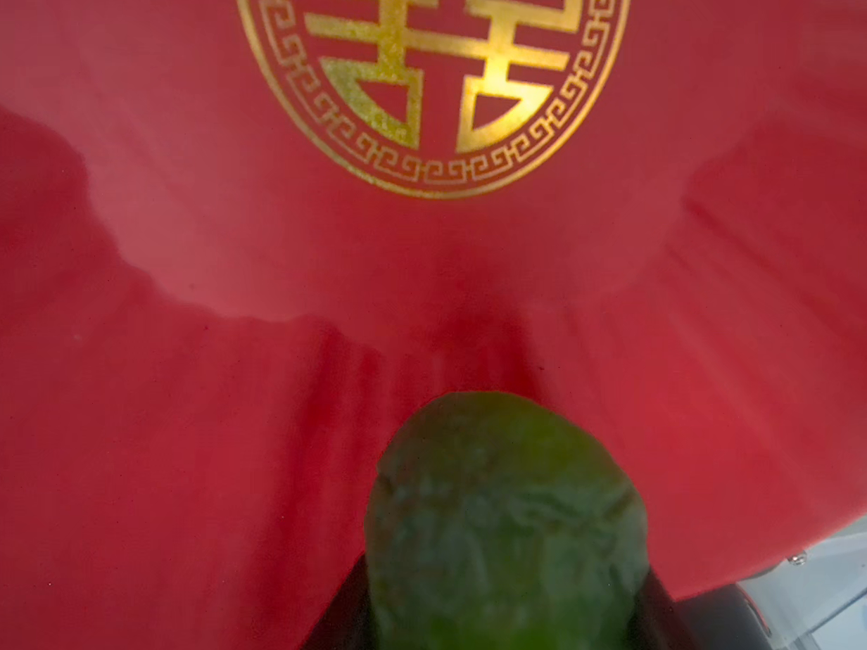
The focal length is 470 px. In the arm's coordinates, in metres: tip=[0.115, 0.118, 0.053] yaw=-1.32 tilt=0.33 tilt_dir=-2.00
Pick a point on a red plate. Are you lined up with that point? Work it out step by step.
Red plate: at (150, 250)
Spot straight below the gripper: (464, 398)
Offset right in the picture ≈ -0.055 m
Offset up in the picture ≈ 0.053 m
Picture right, in the arm's axes = (cos(yaw), sin(yaw)) = (cos(-1.32), sin(-1.32)) = (0.248, -0.969)
Picture up, in the arm's axes = (-sin(yaw), cos(yaw)) = (0.969, 0.248)
Move = offset right · picture right + offset up · picture up = -0.055 · (0.248, -0.969) + 0.053 · (0.969, 0.248) = (0.038, 0.066) m
Target = tip + move = (0.115, 0.118) + (0.038, 0.066) = (0.153, 0.184) m
Length of the move = √(0.038² + 0.066²) = 0.076 m
Lined up (within 0.02 m)? 0.076 ≥ 0.02, so no
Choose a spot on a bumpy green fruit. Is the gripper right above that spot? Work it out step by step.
Bumpy green fruit: at (504, 545)
Spot straight below the gripper: (464, 398)
Offset right in the picture ≈ -0.002 m
Offset up in the picture ≈ 0.031 m (as if seen from straight overhead; perspective puts the point's pixel below the landing spot)
Picture right, in the arm's axes = (cos(yaw), sin(yaw)) = (cos(-1.32), sin(-1.32)) = (0.248, -0.969)
Picture up, in the arm's axes = (-sin(yaw), cos(yaw)) = (0.969, 0.248)
Move = offset right · picture right + offset up · picture up = -0.002 · (0.248, -0.969) + 0.031 · (0.969, 0.248) = (0.030, 0.010) m
Target = tip + move = (0.115, 0.118) + (0.030, 0.010) = (0.145, 0.128) m
Length of the move = √(0.030² + 0.010²) = 0.032 m
Lined up (within 0.02 m)? 0.032 ≥ 0.02, so no
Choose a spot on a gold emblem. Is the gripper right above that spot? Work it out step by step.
Gold emblem: at (433, 33)
Spot straight below the gripper: (464, 398)
Offset right in the picture ≈ -0.001 m
Offset up in the picture ≈ 0.084 m
Picture right, in the arm's axes = (cos(yaw), sin(yaw)) = (cos(-1.32), sin(-1.32)) = (0.248, -0.969)
Picture up, in the arm's axes = (-sin(yaw), cos(yaw)) = (0.969, 0.248)
Move = offset right · picture right + offset up · picture up = -0.001 · (0.248, -0.969) + 0.084 · (0.969, 0.248) = (0.081, 0.022) m
Target = tip + move = (0.115, 0.118) + (0.081, 0.022) = (0.196, 0.140) m
Length of the move = √(0.081² + 0.022²) = 0.084 m
Lined up (within 0.02 m)? 0.084 ≥ 0.02, so no
